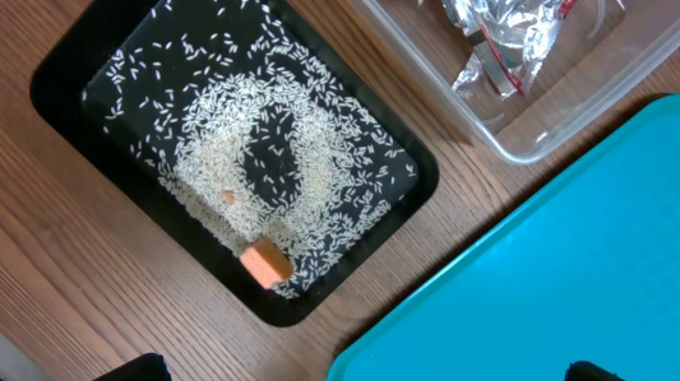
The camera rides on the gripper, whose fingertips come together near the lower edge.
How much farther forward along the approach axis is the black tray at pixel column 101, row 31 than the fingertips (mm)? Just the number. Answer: 270
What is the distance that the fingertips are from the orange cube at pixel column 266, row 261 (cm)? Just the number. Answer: 24.0
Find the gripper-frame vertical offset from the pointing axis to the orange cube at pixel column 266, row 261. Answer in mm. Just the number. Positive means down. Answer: 91
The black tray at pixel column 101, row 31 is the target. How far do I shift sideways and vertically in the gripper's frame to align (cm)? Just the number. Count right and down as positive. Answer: [-20.0, -7.1]
